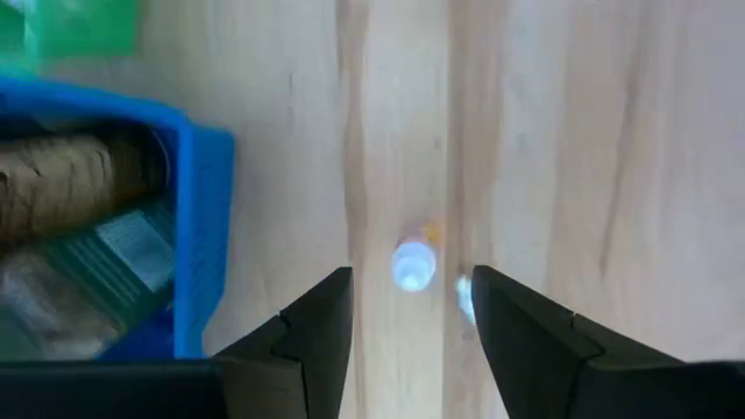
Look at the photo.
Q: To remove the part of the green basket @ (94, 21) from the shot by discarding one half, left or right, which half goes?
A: left
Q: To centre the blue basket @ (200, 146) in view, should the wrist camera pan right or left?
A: left
